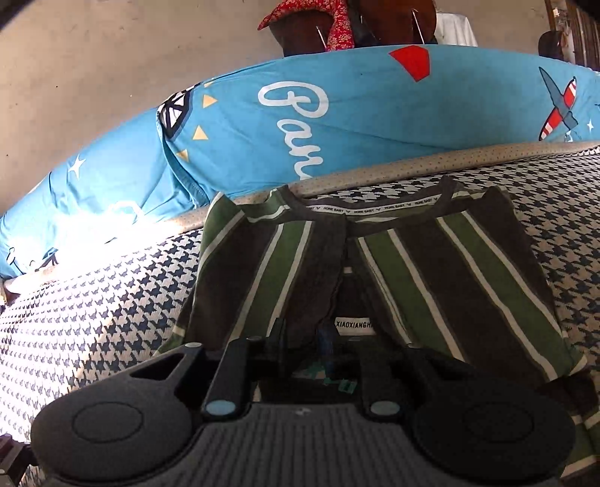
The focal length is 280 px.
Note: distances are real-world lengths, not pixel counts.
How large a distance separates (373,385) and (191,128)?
1.195 ft

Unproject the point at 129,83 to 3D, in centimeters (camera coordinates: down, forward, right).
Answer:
(-66.1, 74.5, -64.6)

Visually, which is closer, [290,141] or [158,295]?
[158,295]

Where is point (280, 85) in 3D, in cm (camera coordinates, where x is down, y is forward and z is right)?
(-21.7, 30.0, -2.7)

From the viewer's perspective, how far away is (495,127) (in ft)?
0.999

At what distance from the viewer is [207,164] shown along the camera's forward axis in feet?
1.100

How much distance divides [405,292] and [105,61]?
117.2cm

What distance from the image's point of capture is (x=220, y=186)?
346mm

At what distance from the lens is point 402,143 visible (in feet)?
1.071

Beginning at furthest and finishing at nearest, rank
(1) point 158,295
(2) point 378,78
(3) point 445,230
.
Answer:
(2) point 378,78
(1) point 158,295
(3) point 445,230

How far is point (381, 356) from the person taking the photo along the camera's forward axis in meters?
0.083

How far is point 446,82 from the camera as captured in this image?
11.34 inches

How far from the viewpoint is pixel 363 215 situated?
0.268 metres

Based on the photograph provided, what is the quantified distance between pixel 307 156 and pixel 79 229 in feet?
1.301

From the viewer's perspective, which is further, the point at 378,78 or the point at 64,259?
the point at 64,259

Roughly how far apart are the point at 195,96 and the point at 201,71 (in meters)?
0.927

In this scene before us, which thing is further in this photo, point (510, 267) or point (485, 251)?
point (485, 251)

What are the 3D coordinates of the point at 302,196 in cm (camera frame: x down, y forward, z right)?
(-7.4, 32.6, 0.0)

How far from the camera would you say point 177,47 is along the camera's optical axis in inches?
32.60

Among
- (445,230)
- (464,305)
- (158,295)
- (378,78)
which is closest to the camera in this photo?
(464,305)

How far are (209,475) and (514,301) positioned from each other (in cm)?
20.8

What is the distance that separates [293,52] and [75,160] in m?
1.180

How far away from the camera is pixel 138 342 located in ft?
0.723
